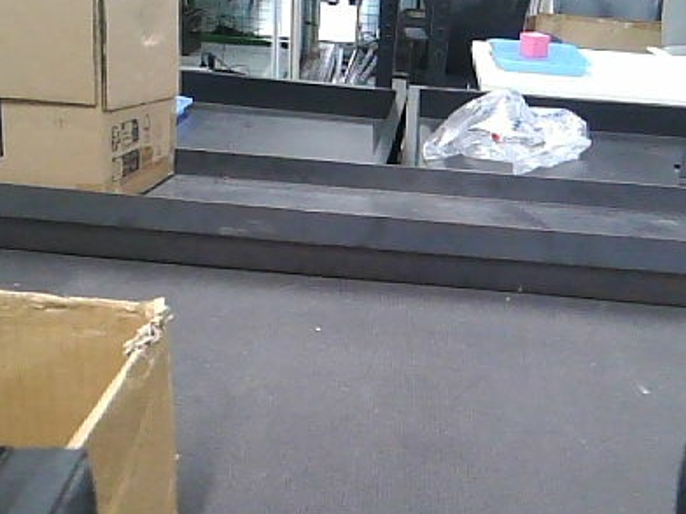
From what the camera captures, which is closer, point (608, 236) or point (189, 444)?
point (189, 444)

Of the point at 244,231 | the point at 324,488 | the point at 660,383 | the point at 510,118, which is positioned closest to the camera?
the point at 324,488

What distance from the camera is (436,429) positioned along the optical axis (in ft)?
2.299

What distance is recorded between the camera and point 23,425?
1.630ft

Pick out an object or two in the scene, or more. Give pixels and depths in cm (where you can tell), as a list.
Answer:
- low black ledge [518,226]
- crumpled plastic bag [510,133]: 162.1 cm

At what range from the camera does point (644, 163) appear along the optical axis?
1.616 metres

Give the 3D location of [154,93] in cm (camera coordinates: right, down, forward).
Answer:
(-22.8, -19.9, 106.7)

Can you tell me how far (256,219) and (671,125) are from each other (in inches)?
51.39

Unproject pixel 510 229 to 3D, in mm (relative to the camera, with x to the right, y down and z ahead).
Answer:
(175, -28, 902)

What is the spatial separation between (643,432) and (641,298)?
0.819ft

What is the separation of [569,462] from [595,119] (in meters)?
1.402

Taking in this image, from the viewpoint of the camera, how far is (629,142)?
176.7 cm

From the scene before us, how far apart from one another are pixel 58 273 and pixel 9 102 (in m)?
0.187

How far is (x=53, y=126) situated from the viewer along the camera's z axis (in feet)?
3.093

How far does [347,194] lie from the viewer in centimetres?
120.3

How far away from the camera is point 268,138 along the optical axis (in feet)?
5.282

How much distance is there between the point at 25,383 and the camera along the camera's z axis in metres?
0.487

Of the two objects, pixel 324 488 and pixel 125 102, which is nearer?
pixel 324 488
